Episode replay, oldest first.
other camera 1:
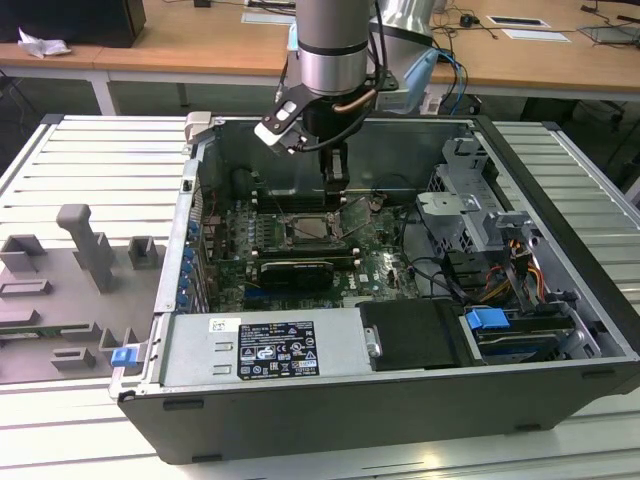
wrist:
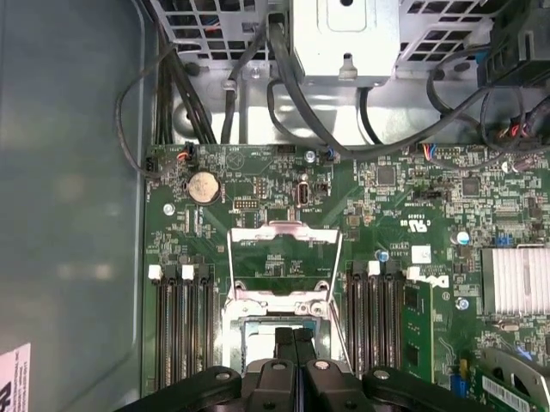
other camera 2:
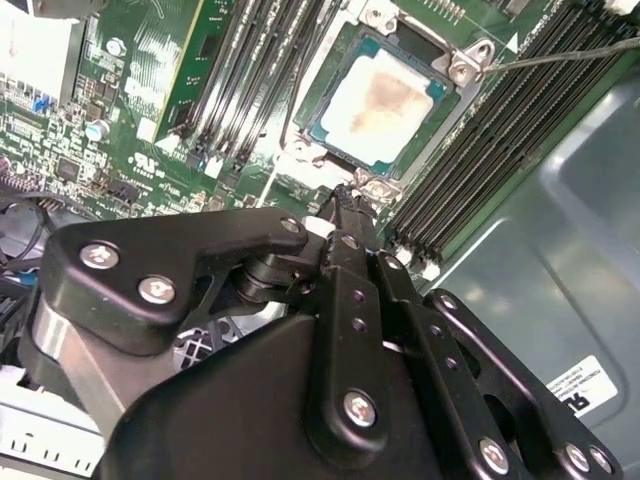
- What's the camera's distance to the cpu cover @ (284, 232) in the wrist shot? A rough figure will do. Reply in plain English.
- 9 inches.
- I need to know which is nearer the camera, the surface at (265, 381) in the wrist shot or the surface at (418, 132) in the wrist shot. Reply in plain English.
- The surface at (265, 381) in the wrist shot is nearer the lens.
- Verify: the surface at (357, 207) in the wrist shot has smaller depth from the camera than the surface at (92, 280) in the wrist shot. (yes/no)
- No.
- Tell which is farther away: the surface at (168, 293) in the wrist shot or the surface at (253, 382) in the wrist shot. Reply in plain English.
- The surface at (168, 293) in the wrist shot, it's more distant.
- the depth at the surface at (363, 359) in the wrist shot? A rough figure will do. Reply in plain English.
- Estimated at 9 inches.
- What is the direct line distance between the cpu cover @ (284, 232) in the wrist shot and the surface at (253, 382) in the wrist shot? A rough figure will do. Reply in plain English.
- I get 5 inches.
